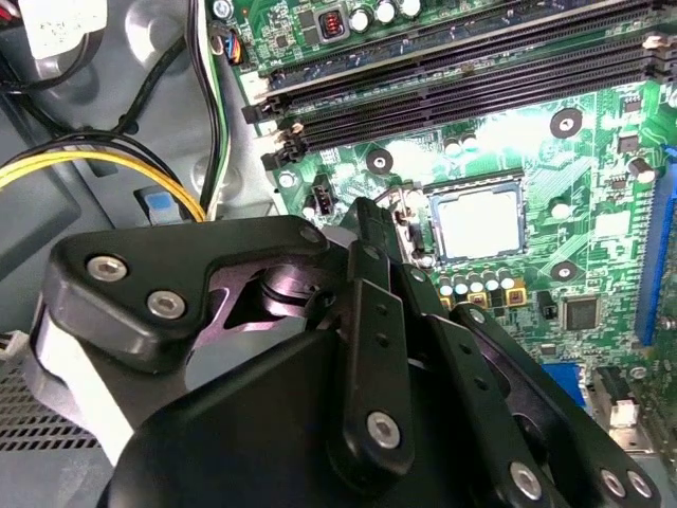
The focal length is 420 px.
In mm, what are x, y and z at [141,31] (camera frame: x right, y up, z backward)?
(-84, 94, -177)

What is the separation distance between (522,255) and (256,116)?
0.454ft

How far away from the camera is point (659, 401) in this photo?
0.21 m

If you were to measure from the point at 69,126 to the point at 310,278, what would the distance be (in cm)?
17.0

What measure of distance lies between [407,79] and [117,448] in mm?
152

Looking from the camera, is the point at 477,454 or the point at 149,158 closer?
the point at 477,454

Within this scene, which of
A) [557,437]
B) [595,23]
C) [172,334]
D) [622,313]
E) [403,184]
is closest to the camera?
[172,334]

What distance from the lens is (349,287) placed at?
0.10 meters

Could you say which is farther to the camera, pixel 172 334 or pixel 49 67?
pixel 49 67

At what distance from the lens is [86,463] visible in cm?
10.8

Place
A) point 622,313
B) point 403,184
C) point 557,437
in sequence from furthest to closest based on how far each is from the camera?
point 622,313, point 403,184, point 557,437

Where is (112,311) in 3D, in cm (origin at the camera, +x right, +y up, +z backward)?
(-3.6, -1.0, -6.7)

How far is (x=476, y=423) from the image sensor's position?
7.5 centimetres

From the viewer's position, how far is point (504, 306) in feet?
0.73

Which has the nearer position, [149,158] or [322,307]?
[322,307]

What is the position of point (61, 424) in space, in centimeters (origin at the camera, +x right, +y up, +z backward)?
(-8.1, -5.1, -12.2)

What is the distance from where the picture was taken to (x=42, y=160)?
0.428 feet

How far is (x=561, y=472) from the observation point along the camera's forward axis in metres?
0.09

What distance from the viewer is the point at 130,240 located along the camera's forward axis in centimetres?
8.2

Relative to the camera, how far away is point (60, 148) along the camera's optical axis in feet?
0.44

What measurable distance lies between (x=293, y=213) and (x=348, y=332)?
0.13 metres

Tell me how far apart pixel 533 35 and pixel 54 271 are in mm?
158

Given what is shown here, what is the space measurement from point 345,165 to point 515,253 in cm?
9.0
